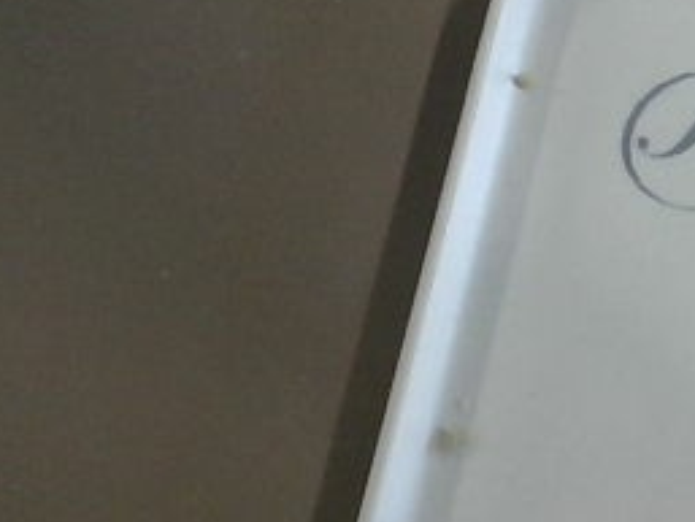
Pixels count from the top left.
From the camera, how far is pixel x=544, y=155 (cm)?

22

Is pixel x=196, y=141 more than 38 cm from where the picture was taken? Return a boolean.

False

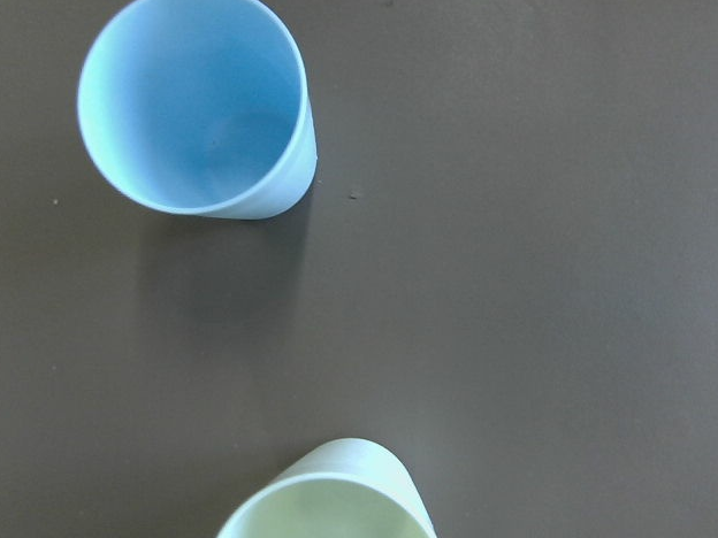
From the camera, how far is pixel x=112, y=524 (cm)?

25

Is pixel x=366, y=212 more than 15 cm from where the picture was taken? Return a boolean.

True

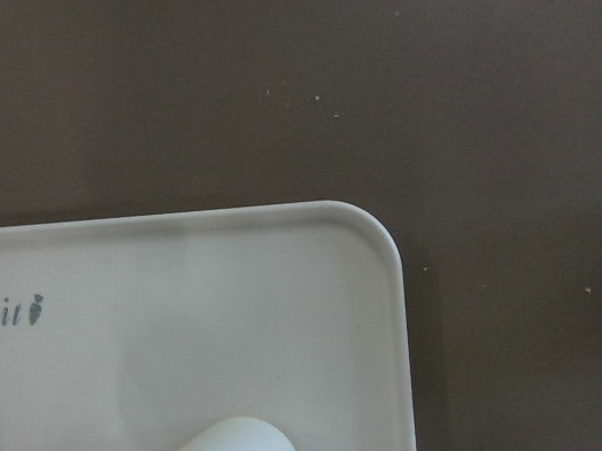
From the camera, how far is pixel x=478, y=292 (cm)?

25

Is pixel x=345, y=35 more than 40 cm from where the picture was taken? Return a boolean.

False

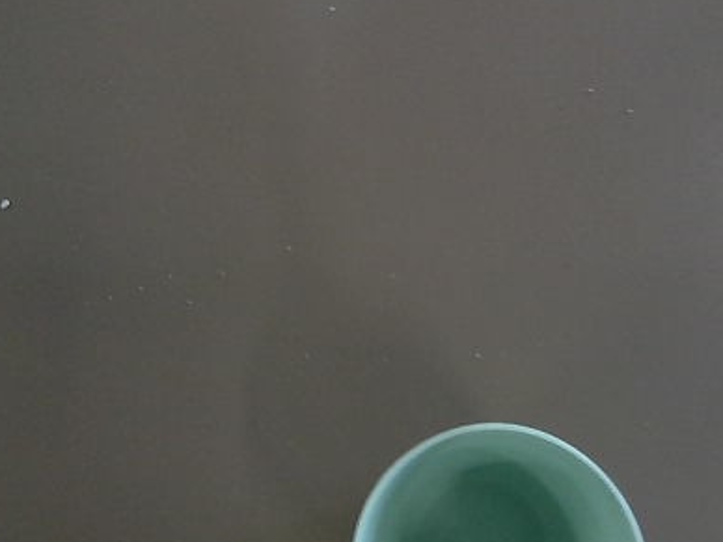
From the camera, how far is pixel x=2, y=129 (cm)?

35

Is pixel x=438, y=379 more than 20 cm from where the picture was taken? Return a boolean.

True

